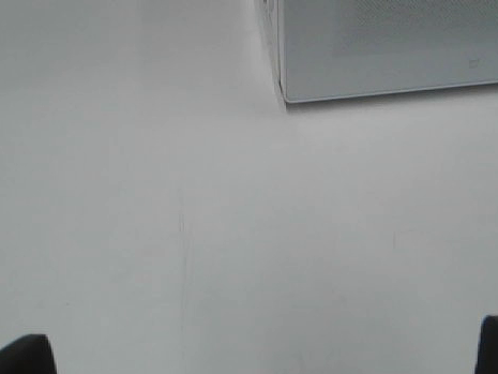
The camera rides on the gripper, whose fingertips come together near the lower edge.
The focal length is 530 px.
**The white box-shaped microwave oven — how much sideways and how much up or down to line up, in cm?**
Right 6.4 cm / up 5.9 cm

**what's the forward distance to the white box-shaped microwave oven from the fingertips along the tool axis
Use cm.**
37.9 cm

